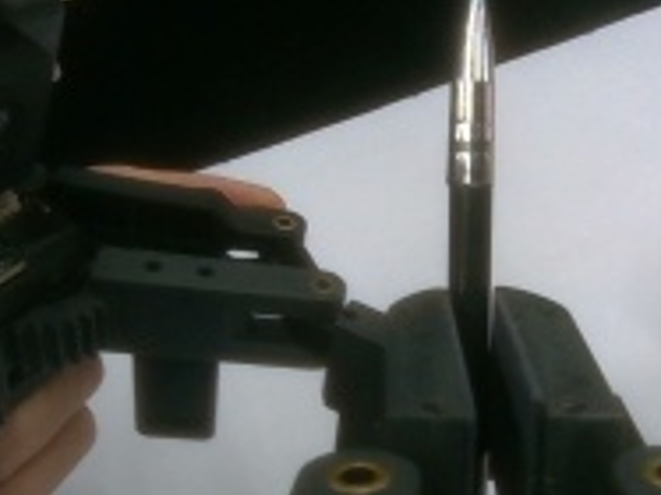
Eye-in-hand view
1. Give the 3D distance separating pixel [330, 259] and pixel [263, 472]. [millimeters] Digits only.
120
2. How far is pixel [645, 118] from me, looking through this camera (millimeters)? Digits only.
411
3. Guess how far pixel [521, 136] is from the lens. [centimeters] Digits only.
42.2
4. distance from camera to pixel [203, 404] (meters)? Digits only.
0.183
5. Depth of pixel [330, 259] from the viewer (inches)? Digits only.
14.8
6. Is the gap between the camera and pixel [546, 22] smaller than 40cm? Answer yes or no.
no
